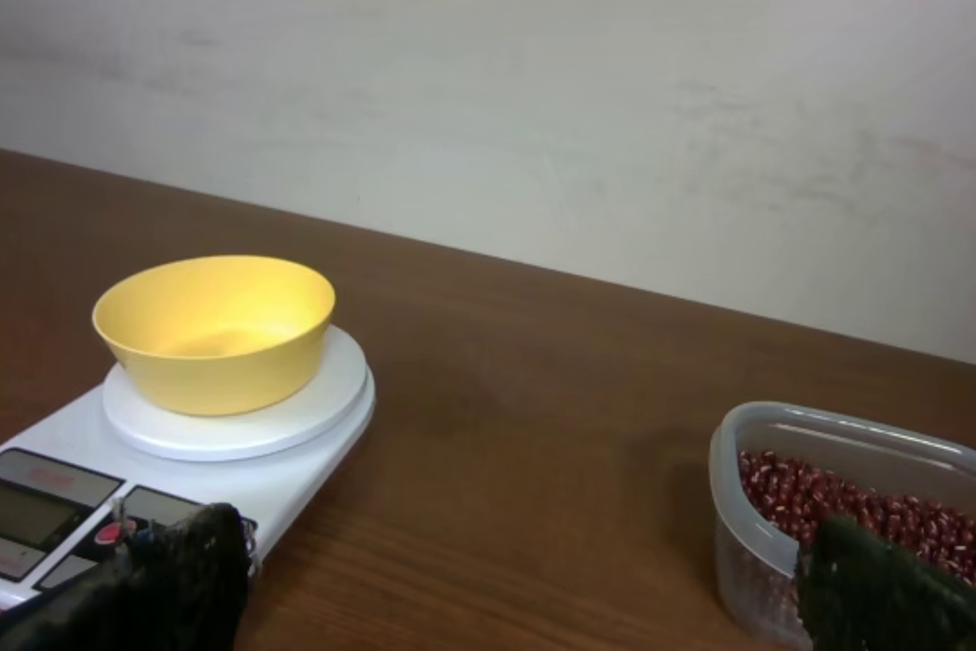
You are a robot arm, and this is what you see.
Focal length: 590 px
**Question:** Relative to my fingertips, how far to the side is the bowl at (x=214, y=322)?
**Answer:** 8.0 inches left

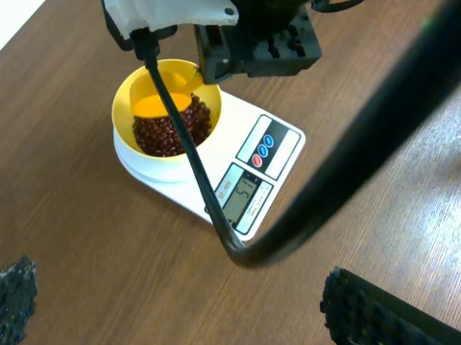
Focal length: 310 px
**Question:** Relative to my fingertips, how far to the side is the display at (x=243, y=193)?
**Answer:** 2.7 inches right

